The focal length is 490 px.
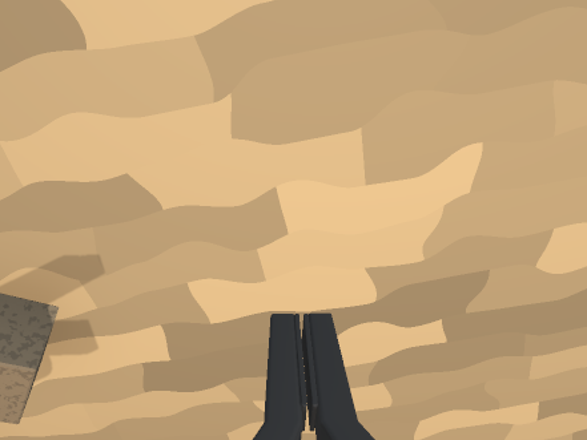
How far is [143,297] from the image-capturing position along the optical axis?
0.21m

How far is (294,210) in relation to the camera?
193mm

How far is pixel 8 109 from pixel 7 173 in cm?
2.6

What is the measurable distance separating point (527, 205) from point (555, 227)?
0.02m

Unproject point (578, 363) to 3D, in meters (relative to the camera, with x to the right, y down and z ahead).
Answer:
(0.154, 0.078, 0.280)

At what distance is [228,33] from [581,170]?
14.5cm

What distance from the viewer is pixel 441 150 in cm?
18.3

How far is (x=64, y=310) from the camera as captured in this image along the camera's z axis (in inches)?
8.40

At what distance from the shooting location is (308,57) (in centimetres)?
15.5

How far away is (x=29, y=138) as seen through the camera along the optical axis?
161 millimetres

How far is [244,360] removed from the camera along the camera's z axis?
0.25 metres

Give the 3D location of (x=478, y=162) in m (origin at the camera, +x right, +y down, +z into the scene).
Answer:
(0.069, -0.022, 0.188)

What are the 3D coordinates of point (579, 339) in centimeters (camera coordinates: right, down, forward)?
(14.8, 6.2, 26.6)

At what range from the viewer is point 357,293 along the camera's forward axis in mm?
226

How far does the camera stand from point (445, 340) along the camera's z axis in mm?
255

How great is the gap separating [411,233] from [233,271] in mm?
76
